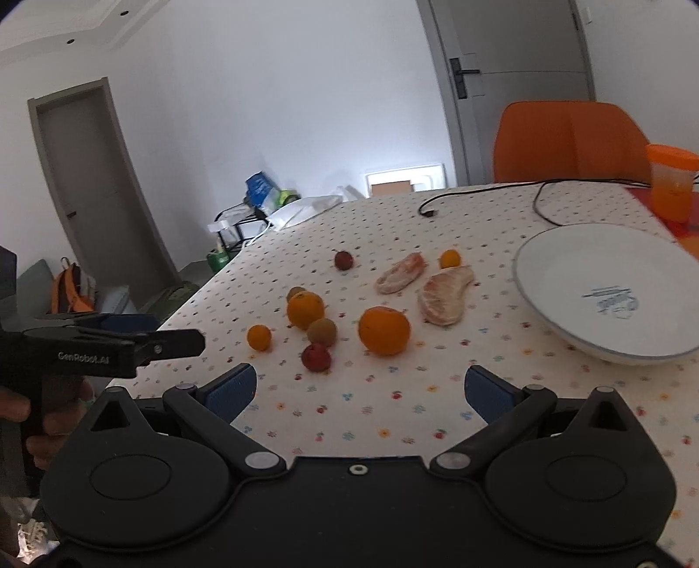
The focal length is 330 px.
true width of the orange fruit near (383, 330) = 1.6 in
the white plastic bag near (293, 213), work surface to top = 1.2 in
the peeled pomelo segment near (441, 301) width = 1.6 in
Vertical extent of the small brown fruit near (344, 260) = 0.7 in
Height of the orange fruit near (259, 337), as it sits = 0.8 in
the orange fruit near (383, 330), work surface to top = 1.4 in
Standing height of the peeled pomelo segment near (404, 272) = 0.9 in
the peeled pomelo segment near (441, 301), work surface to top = 0.8 in
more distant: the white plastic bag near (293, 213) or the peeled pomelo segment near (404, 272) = the white plastic bag
